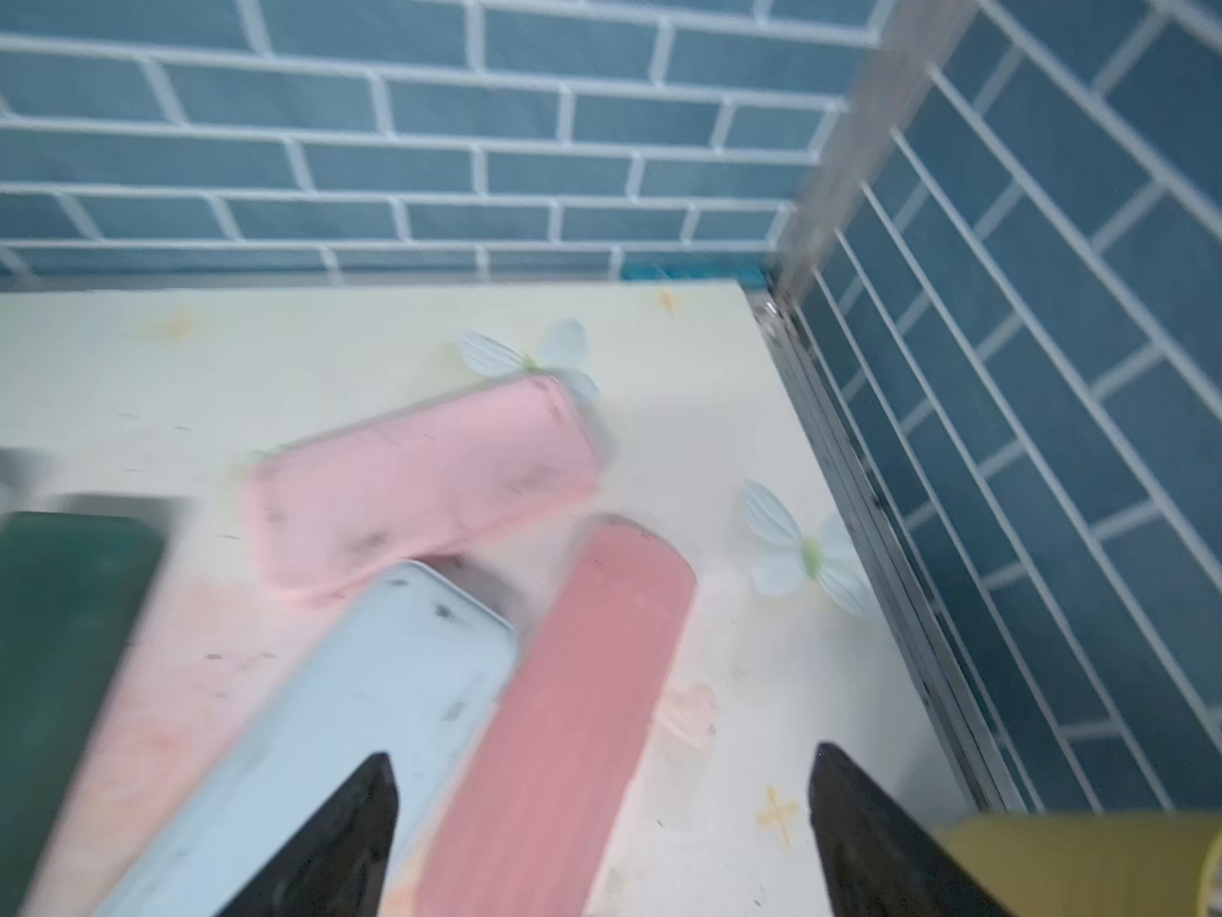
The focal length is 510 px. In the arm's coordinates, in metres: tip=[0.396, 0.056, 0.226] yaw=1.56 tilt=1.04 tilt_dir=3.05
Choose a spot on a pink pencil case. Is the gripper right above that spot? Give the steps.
Pink pencil case: pixel (407, 485)
Spot straight below the gripper: (538, 805)
Error right in the image ≈ -0.091 m
Error up in the image ≈ 0.153 m
Image right, in the arm's axes = (cos(yaw), sin(yaw)) = (cos(1.56), sin(1.56)) = (0.011, 1.000)
Image up, in the arm's axes = (-sin(yaw), cos(yaw)) = (-1.000, 0.011)
Move = error right × image right + error up × image up = -0.091 × (0.011, 1.000) + 0.153 × (-1.000, 0.011) = (-0.154, -0.089) m
Target = tip + move = (0.396, 0.056) + (-0.154, -0.089) = (0.242, -0.033) m
Distance to move = √((-0.154)² + (-0.089)²) = 0.178 m
Lined up (within 0.02 m)? 0.178 ≥ 0.02, so no
